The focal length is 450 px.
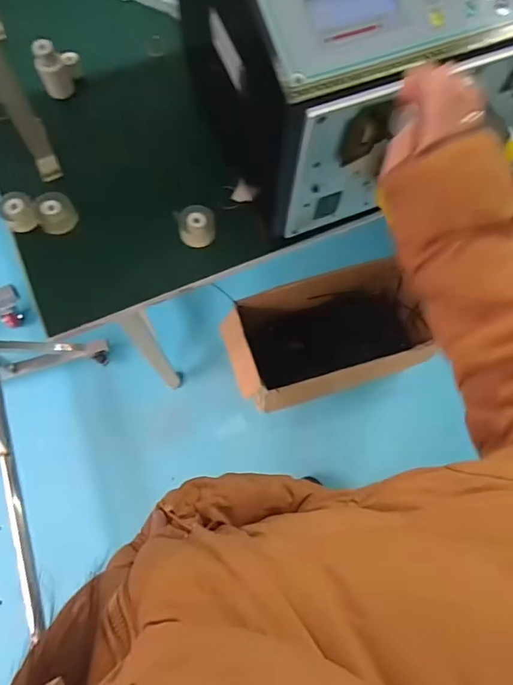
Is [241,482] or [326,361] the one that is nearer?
[241,482]

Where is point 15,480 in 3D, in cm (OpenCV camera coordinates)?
(-60.3, 34.5, 112.5)

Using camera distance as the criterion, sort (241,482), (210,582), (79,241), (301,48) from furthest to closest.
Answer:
(79,241) > (301,48) > (241,482) > (210,582)

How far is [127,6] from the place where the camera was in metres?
0.833

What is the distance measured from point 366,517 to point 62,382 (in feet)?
3.978

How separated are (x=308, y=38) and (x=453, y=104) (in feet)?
0.634

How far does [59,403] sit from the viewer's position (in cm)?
127.6

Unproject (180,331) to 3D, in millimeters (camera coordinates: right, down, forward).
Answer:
(-242, -35, 1428)

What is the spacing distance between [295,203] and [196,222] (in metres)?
0.161

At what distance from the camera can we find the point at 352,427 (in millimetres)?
1270

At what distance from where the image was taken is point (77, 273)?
764mm

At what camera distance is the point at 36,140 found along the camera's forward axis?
0.719 meters

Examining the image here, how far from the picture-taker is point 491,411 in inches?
13.49

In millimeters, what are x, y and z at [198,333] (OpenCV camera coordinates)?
(-190, -31, 1480)

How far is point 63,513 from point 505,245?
47.48 inches

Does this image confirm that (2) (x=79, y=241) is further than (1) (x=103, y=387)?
No

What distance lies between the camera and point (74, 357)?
4.387 ft

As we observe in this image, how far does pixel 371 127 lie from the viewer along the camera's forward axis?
1.723ft

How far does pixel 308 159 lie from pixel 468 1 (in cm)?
23.4

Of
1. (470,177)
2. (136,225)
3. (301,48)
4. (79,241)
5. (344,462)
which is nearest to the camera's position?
(470,177)

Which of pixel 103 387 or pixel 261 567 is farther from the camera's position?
pixel 103 387

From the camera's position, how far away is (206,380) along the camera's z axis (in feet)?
4.806

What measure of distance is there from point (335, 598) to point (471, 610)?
2.11 inches
